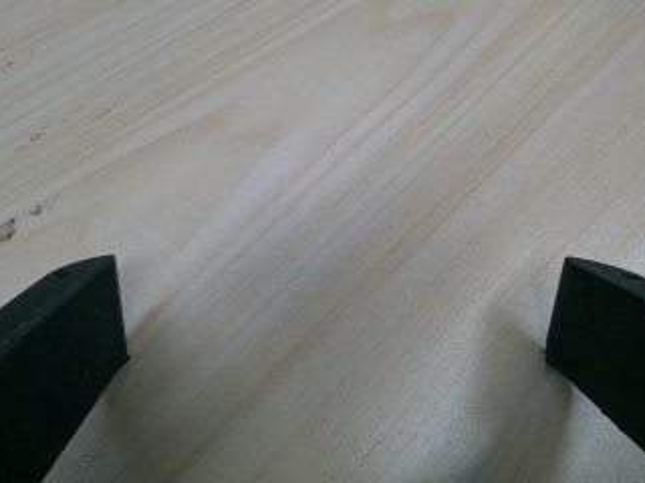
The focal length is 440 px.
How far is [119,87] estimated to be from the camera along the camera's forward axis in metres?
0.129

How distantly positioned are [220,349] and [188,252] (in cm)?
2.6

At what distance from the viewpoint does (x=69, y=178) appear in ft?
0.373

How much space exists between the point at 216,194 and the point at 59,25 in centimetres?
9.0

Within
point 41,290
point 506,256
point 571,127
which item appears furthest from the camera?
point 571,127

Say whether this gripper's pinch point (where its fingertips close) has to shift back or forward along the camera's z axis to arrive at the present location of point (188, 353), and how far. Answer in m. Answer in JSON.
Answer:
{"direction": "back", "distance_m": 0.019}

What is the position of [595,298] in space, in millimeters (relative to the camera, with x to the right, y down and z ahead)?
(47, 10, 77)

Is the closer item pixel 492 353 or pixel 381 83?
pixel 492 353

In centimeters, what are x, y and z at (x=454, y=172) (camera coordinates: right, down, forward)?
(3.6, -1.9, 12.1)

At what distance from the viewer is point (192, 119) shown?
125 mm

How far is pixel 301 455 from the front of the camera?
0.088 meters

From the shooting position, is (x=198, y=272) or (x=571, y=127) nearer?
(x=198, y=272)

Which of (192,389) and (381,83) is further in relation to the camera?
(381,83)

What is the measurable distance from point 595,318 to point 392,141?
0.225ft

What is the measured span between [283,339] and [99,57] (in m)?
0.109

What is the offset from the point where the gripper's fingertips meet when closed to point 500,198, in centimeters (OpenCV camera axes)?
(4.4, -1.9, 0.4)

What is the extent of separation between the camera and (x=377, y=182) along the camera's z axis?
118 mm

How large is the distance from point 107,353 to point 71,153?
0.067 meters

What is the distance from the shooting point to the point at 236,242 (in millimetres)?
108

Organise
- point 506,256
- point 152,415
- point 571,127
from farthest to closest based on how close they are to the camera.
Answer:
1. point 571,127
2. point 506,256
3. point 152,415

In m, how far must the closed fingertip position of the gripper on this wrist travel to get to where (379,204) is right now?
0.021

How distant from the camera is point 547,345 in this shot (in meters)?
0.099

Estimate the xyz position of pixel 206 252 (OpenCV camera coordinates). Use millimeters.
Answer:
(-29, 3, 106)

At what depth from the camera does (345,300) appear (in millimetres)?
103

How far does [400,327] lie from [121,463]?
6.5cm

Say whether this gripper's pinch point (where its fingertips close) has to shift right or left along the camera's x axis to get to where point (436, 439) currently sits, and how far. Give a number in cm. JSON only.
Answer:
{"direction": "right", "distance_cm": 2.0}

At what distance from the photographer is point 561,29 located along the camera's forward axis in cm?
15.0
